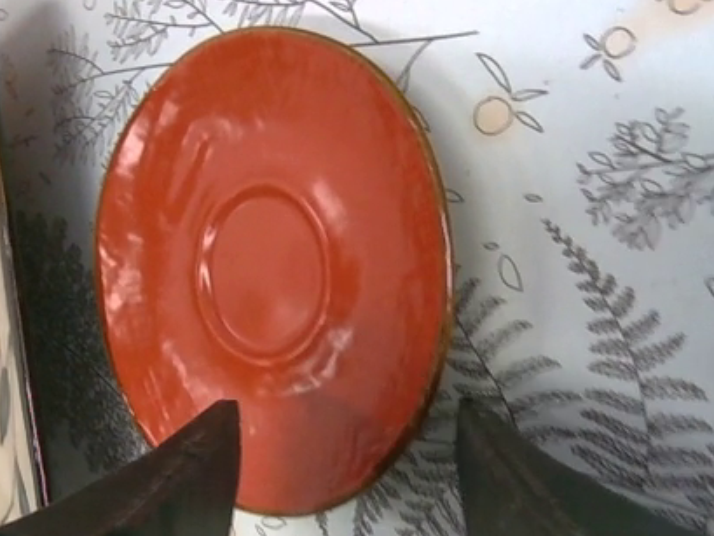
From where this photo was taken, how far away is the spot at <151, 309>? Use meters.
0.188
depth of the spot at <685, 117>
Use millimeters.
126
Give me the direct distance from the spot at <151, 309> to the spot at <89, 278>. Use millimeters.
61
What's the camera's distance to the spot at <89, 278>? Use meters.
0.237
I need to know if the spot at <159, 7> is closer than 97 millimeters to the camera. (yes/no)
No.
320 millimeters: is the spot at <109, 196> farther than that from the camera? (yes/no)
No.
